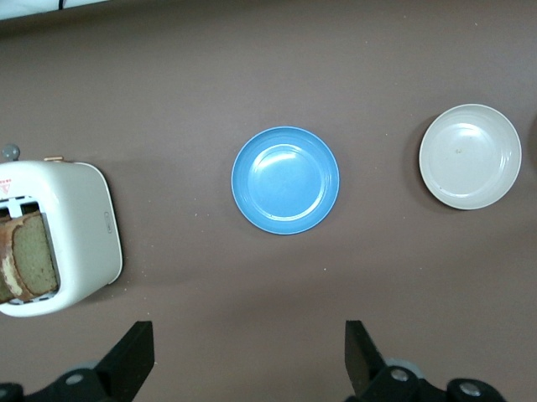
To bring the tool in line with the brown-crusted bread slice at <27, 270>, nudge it left.
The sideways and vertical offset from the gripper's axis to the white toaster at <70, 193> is 289 mm left and 51 mm up.
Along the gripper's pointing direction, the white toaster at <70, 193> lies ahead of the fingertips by 321 mm.
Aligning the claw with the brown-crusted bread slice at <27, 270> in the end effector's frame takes 299 mm left and 42 mm down.
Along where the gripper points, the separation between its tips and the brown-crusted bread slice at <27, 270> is 240 mm.
